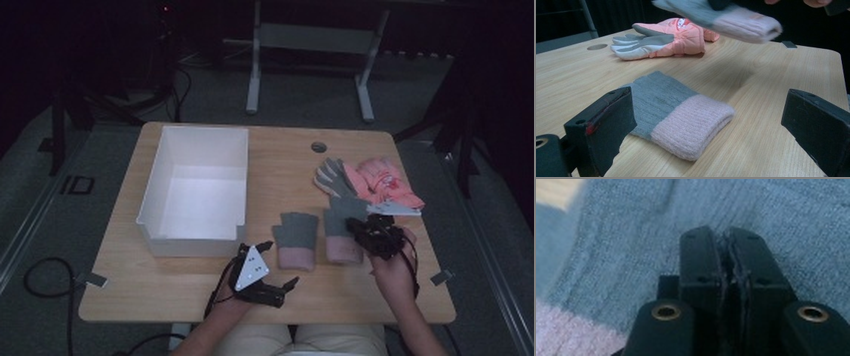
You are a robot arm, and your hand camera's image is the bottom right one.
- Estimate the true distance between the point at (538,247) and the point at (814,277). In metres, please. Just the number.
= 0.185
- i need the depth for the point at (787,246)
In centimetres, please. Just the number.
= 10.7
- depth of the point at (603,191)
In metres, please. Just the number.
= 0.107
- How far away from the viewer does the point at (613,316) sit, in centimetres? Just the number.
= 10.3
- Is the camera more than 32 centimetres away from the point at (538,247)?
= No
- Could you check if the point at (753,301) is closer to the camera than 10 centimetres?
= Yes
